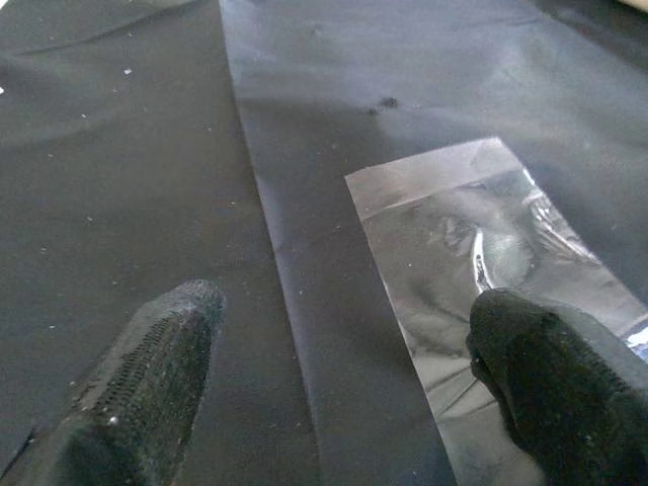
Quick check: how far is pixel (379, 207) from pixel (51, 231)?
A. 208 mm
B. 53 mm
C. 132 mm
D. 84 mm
C
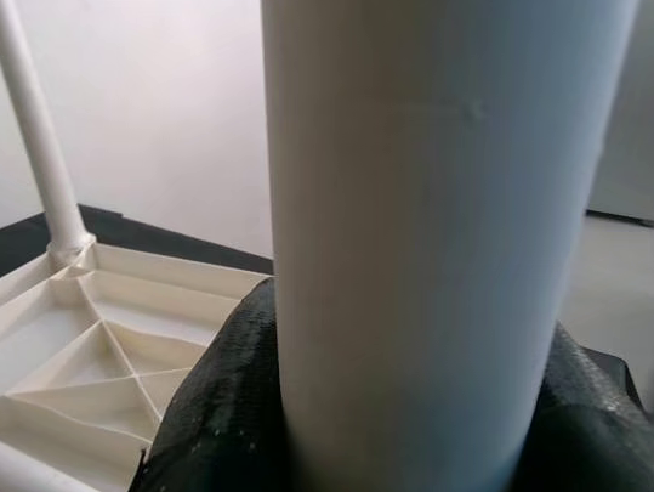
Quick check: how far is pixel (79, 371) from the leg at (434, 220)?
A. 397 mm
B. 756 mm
A
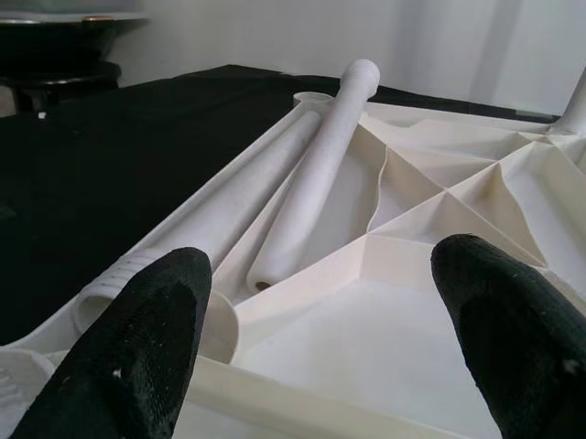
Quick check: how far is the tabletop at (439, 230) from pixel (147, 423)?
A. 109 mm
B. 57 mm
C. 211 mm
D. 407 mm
C
